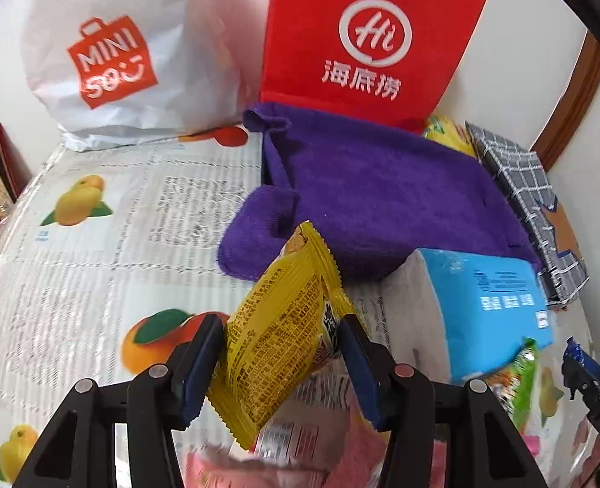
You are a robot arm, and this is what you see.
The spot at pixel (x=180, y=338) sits 0.145 m from the camera.
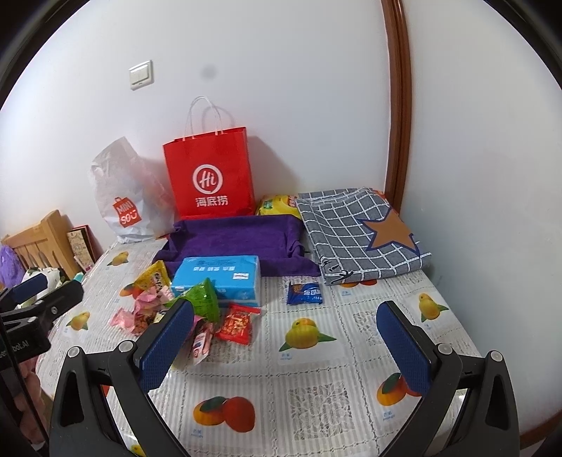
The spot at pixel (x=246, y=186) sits 0.550 m from the camera.
